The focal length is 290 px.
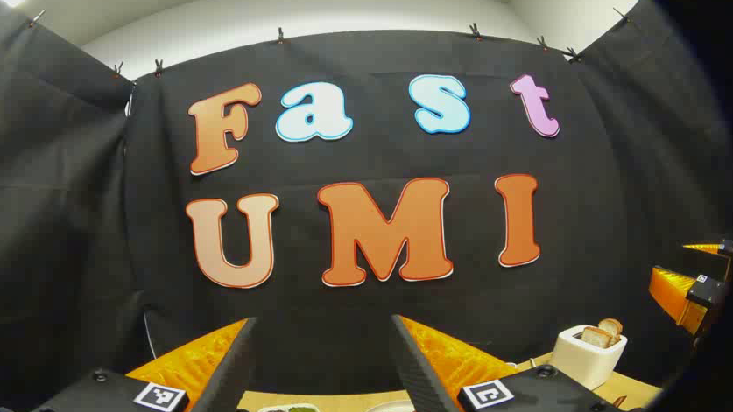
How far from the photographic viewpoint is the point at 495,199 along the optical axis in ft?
2.444

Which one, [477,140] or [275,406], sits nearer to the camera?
[275,406]

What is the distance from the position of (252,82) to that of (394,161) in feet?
1.921

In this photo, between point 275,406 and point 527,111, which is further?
point 527,111

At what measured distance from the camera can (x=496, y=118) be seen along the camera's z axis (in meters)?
0.775

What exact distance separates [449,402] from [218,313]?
2.873 feet

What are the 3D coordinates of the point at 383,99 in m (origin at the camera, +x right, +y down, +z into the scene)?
(0.060, -0.365, 0.792)

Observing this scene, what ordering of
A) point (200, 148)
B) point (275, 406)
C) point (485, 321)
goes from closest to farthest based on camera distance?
point (275, 406), point (485, 321), point (200, 148)

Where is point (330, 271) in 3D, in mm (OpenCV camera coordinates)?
(-92, 199, 722)

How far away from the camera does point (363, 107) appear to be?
0.791 m

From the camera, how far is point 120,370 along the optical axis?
0.483 m

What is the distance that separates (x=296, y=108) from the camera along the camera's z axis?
80.0 centimetres

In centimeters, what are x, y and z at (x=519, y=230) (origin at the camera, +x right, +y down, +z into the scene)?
(45.7, 7.9, 73.6)

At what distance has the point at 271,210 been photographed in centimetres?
75.5

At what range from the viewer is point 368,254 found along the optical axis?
2.365 feet

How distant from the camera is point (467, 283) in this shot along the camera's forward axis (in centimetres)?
72.0

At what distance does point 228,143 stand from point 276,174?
225mm

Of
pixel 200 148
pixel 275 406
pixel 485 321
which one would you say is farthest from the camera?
pixel 200 148

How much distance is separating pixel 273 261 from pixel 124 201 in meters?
0.645

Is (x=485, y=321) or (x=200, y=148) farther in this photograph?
(x=200, y=148)

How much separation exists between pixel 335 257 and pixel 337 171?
26.5cm

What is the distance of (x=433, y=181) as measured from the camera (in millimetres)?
736

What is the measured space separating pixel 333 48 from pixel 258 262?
0.850 m
